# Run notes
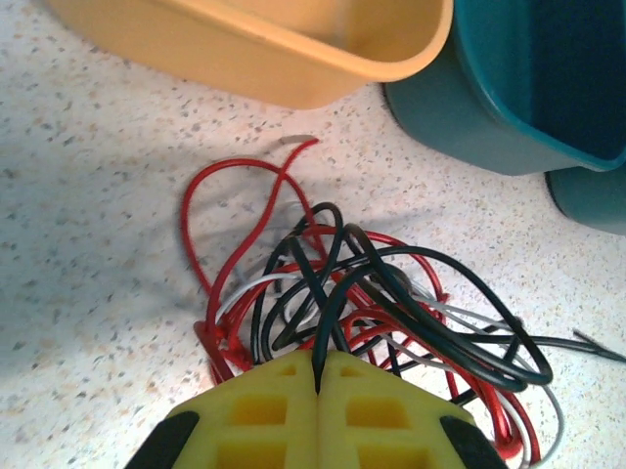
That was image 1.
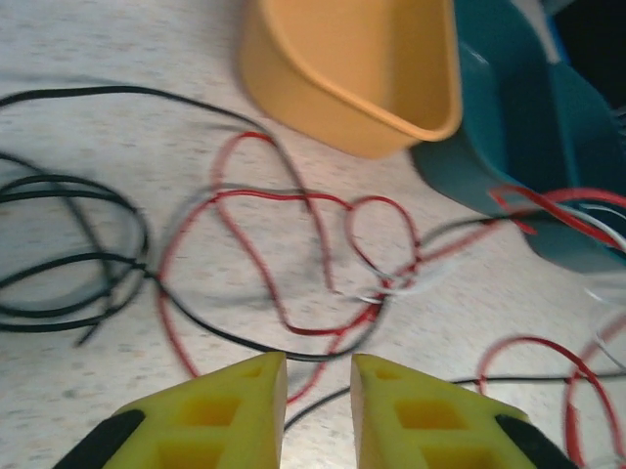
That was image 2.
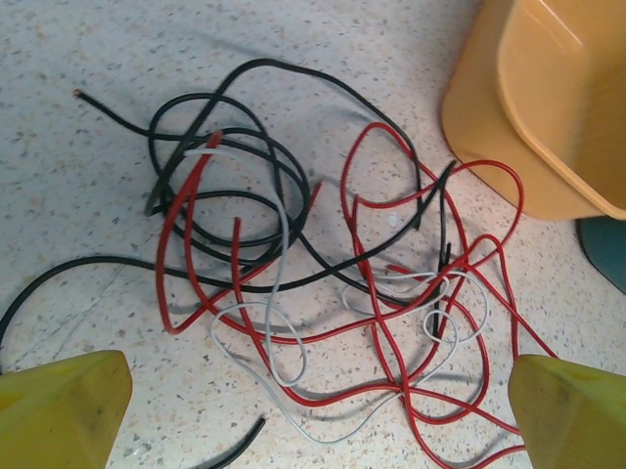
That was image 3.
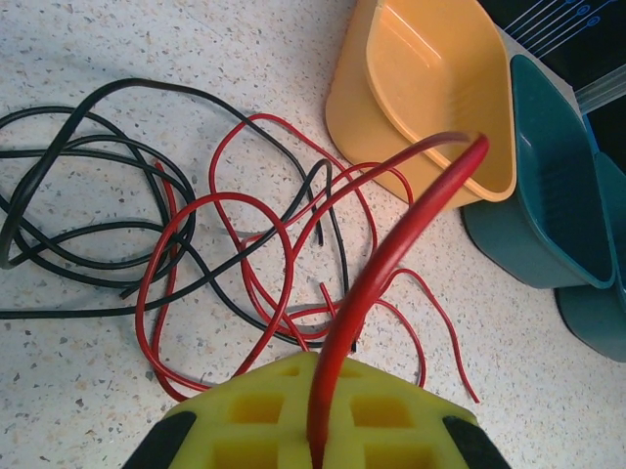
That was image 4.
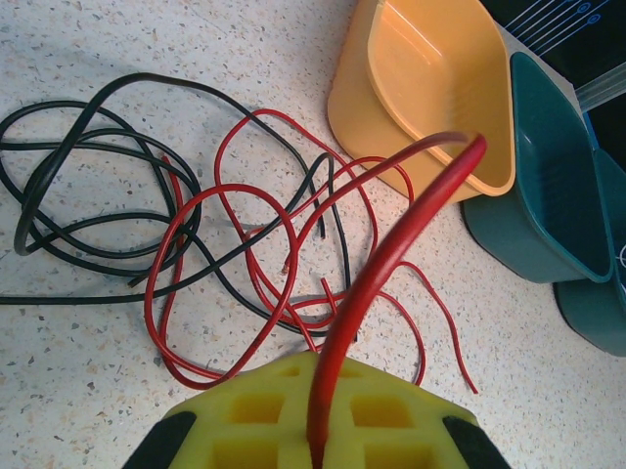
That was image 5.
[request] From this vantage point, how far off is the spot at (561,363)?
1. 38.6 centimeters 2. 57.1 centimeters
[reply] 1
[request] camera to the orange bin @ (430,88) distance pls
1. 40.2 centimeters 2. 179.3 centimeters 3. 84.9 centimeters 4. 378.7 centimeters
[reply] 1
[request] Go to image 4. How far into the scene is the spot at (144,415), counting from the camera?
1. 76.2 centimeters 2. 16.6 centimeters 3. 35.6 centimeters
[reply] 2
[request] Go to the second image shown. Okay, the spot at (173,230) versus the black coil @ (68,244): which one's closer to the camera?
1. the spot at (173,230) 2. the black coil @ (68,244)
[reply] 2
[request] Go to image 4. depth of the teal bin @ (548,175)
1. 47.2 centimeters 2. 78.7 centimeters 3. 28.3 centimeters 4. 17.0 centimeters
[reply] 1
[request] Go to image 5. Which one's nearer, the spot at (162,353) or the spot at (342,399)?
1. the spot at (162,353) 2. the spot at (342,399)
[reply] 2
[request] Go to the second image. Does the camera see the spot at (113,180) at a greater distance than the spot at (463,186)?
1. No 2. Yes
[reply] 1
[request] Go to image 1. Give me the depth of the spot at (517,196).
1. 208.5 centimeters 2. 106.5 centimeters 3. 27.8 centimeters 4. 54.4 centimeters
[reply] 3
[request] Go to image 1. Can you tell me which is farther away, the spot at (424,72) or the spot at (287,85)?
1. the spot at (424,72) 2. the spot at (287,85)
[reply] 1
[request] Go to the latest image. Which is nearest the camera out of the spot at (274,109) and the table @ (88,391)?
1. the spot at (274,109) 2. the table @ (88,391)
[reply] 2
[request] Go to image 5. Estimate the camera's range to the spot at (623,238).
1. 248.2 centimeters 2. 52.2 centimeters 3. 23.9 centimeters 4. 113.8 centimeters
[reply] 2
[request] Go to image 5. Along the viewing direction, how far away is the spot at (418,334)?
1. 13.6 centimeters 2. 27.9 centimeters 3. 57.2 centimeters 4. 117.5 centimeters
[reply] 2
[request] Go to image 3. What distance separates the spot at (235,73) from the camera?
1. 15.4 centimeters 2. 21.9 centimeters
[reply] 2
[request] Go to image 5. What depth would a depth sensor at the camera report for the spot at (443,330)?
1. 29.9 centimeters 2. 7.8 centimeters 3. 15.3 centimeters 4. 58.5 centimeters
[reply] 1
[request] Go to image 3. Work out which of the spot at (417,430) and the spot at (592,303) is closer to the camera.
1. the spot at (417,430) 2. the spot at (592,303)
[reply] 1
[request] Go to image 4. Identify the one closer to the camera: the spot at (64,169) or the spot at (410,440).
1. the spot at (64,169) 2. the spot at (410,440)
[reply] 2
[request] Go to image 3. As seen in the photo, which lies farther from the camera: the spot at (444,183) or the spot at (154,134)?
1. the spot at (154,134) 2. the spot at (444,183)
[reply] 2
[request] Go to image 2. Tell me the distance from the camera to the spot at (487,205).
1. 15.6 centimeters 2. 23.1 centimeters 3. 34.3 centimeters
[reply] 3
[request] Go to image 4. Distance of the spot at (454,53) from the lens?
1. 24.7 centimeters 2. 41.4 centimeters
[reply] 2
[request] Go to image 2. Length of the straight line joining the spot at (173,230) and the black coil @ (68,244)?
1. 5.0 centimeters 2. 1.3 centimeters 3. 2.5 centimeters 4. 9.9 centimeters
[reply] 1
